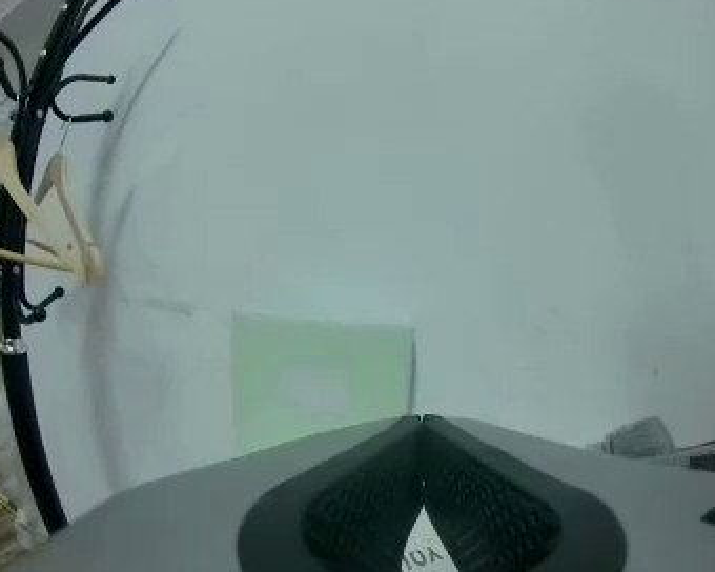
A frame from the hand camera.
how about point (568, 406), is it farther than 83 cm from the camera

No.

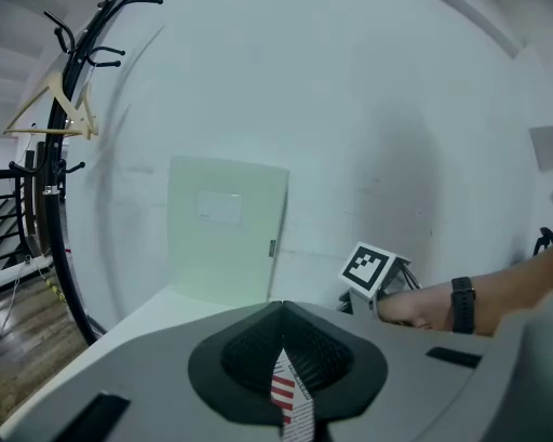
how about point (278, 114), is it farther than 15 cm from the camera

Yes.

